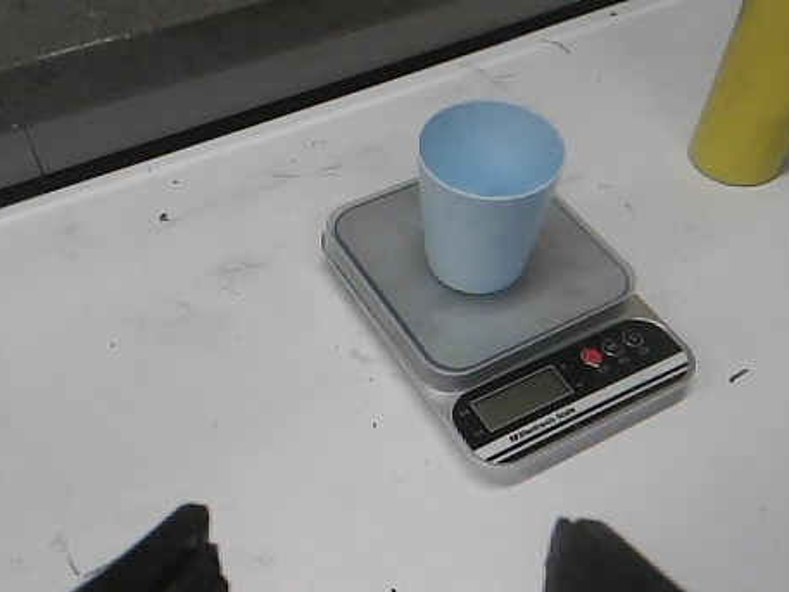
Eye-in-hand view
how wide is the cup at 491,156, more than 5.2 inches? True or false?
false

